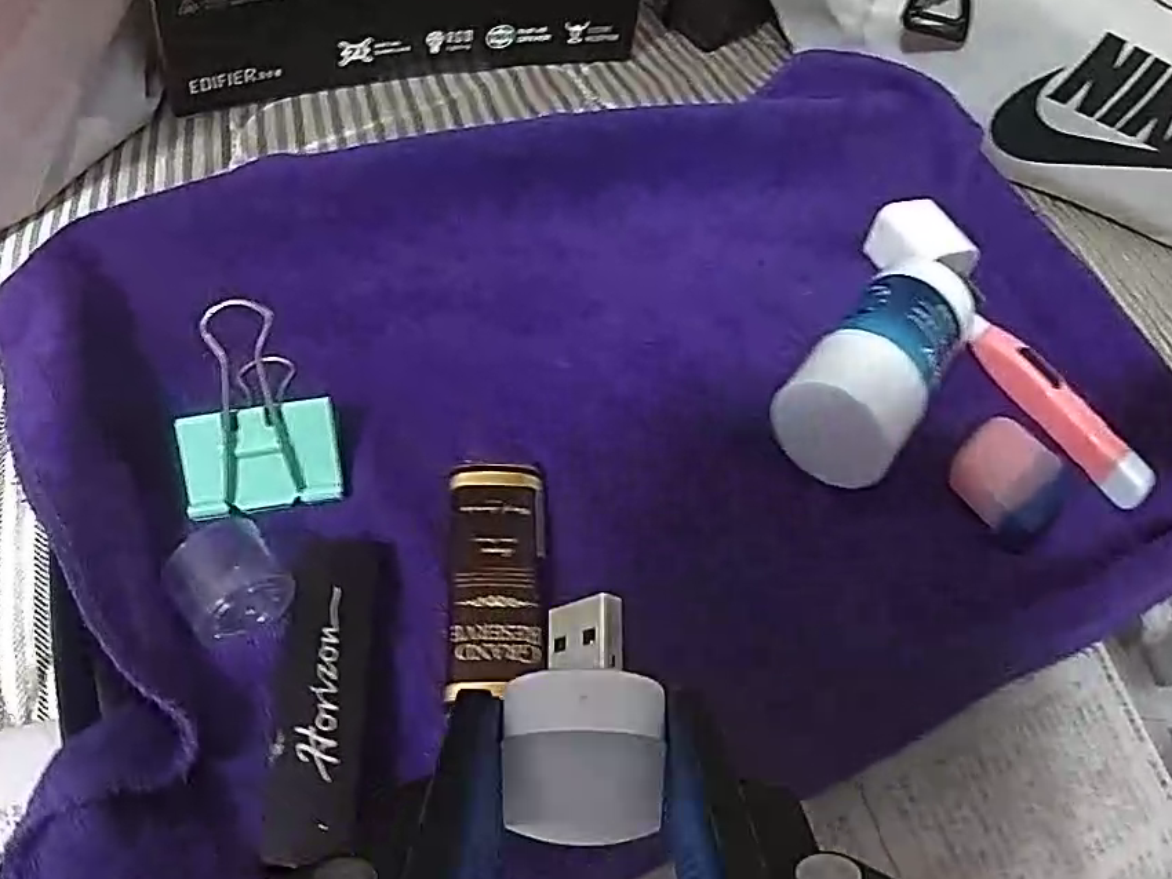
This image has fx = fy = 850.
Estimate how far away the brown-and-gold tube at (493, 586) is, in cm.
19.5
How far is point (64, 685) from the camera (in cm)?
15.1
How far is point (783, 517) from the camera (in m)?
0.227
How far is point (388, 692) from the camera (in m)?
0.187
